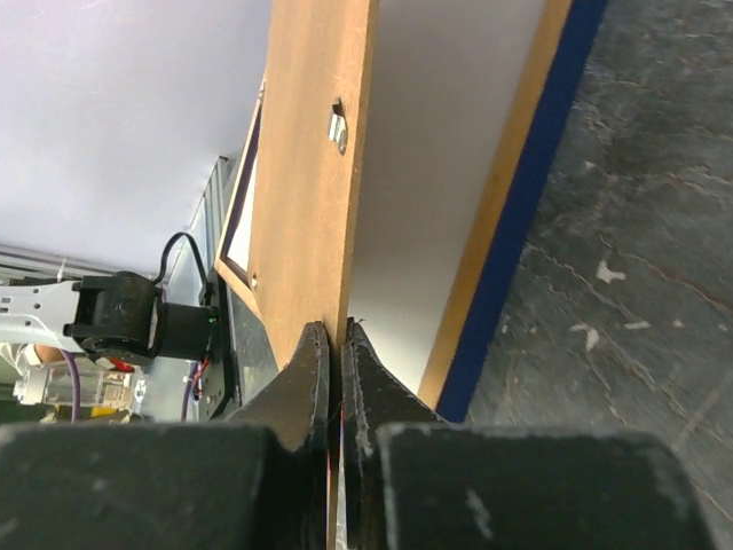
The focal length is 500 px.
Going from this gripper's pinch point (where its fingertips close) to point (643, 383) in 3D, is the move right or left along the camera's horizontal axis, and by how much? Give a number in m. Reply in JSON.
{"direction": "right", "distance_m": 0.101}

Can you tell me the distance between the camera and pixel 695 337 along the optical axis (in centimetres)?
15.9

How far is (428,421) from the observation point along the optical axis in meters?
0.08

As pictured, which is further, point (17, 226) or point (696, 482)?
point (17, 226)

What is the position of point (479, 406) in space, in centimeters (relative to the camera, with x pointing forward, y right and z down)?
(22.7, 5.1, 6.0)

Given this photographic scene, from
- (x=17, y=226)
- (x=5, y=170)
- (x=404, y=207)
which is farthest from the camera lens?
(x=17, y=226)

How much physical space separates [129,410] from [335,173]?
3.086 ft

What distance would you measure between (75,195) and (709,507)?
83.3 cm

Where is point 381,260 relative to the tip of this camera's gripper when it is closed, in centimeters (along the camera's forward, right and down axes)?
(16.2, 1.8, -2.6)

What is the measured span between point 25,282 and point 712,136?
0.94 metres

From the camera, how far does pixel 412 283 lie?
11.16 inches

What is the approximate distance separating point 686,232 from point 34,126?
2.507ft

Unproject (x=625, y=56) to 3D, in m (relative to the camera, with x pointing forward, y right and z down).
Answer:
(0.198, 0.102, -0.086)

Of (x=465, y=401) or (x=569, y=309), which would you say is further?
(x=465, y=401)

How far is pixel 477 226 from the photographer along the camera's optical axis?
226 millimetres

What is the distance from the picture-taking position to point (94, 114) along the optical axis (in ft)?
2.17

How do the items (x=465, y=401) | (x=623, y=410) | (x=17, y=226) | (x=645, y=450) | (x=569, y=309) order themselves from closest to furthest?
(x=645, y=450)
(x=623, y=410)
(x=569, y=309)
(x=465, y=401)
(x=17, y=226)

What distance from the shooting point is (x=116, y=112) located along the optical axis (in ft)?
2.19

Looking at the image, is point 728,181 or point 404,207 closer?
point 728,181

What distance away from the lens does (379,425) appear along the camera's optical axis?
0.07 meters

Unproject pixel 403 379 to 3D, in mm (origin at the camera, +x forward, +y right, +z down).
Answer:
(272, 20, 57)

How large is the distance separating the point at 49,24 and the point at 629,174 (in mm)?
666

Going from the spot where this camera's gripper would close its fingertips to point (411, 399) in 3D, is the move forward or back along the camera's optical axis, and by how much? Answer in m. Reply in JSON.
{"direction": "back", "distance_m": 0.061}

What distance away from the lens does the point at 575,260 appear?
0.20 m

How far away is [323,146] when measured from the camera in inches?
6.00

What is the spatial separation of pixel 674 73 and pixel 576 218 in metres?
0.06

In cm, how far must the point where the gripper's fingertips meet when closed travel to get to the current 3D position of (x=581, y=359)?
9.9
